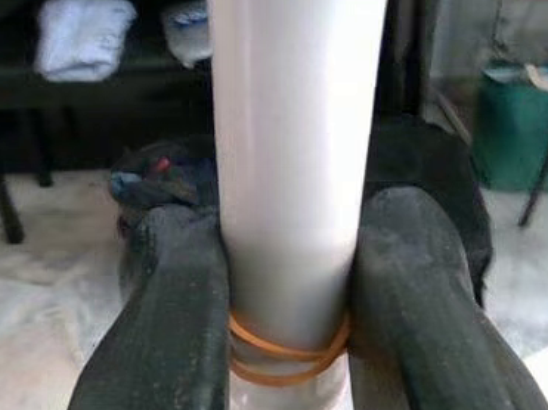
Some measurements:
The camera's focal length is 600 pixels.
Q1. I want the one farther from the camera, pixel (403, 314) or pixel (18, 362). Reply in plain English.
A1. Pixel (18, 362) lies farther out.

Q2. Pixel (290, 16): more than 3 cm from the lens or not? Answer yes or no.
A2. yes

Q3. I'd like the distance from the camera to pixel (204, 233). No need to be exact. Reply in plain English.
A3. Looks like 9 cm.

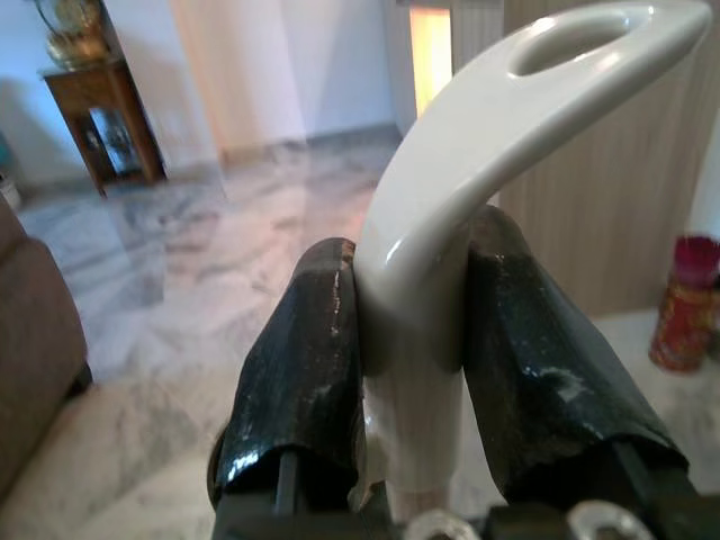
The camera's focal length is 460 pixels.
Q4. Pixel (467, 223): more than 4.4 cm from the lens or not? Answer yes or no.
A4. yes

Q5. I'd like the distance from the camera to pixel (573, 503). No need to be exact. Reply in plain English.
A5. Looks like 7 cm.

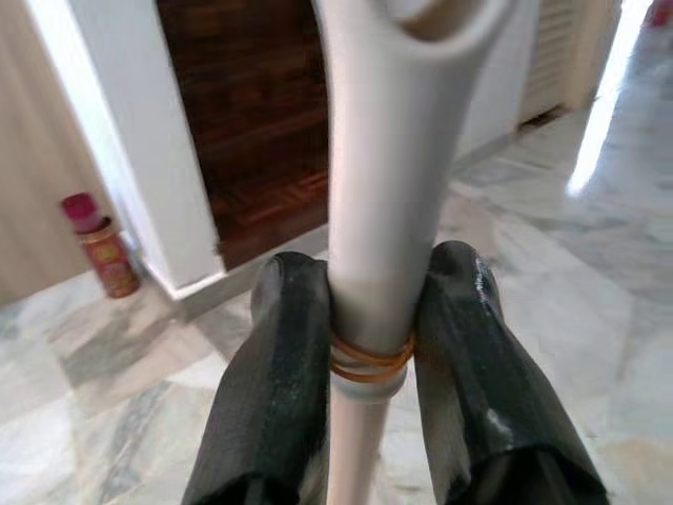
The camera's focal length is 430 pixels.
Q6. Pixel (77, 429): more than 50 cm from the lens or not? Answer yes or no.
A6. yes

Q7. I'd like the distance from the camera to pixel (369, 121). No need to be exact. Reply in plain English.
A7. Looks like 6 cm.

